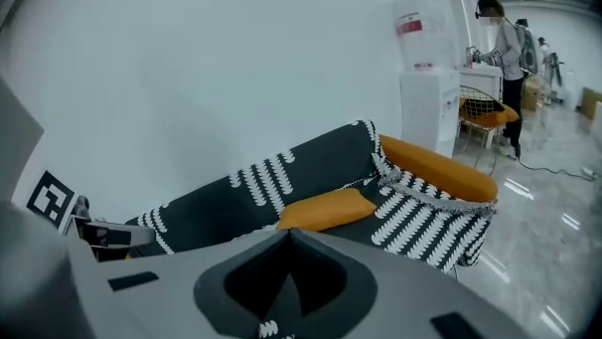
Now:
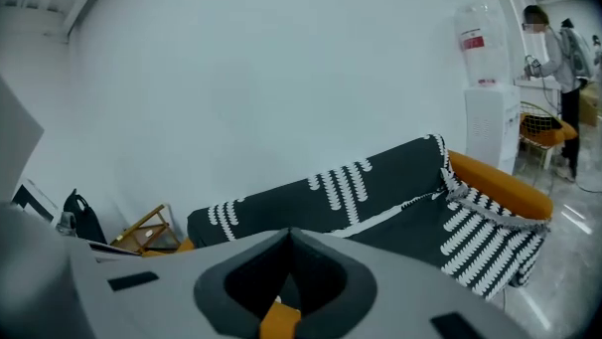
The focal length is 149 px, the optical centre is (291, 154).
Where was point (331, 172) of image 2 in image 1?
[252, 167]
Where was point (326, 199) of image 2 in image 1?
[249, 195]
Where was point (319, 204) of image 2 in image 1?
[243, 201]
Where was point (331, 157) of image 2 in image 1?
[251, 151]
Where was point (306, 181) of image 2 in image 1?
[227, 179]
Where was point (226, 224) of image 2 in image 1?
[156, 232]
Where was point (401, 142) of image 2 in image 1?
[328, 130]
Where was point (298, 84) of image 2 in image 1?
[208, 75]
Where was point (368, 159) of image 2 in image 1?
[291, 150]
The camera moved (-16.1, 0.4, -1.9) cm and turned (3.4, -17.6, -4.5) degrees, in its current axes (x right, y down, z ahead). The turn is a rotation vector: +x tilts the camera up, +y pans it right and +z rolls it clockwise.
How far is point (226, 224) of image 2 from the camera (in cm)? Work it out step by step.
Match in image 1: (156, 232)
Lens distortion: too large to triangulate
Estimated depth ≈ 72.9 cm
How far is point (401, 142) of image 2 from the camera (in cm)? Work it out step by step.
Match in image 1: (328, 130)
Lens distortion: too large to triangulate
Estimated depth ≈ 66.3 cm
